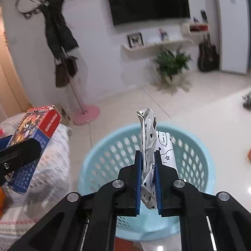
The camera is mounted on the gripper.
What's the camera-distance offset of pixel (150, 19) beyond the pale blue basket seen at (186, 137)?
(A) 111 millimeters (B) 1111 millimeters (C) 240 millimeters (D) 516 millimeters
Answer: B
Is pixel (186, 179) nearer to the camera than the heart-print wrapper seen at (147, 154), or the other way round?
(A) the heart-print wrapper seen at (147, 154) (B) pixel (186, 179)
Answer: A
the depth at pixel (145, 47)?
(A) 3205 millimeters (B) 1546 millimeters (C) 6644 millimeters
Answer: B
